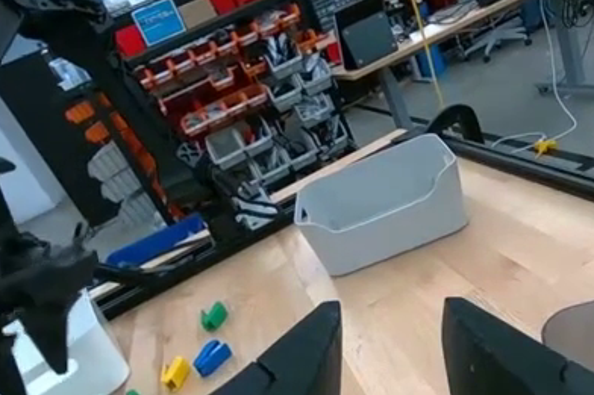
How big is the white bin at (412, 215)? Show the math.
Actual size ≈ 17.9 cm
Edge pixels: (305, 236), (457, 175)
Apparent size = √((457 - 305)² + (236 - 175)²) = 164 px
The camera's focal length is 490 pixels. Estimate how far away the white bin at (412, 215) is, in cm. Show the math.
Distance from the camera = focal length × actual size / apparent size = 490 × 17.9 / 164 = 53.5 cm
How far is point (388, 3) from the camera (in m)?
2.419
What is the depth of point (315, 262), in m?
0.638
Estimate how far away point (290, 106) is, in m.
2.315
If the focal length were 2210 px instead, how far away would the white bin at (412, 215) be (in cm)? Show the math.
Distance from the camera = focal length × actual size / apparent size = 2210 × 17.9 / 164 = 241.2 cm
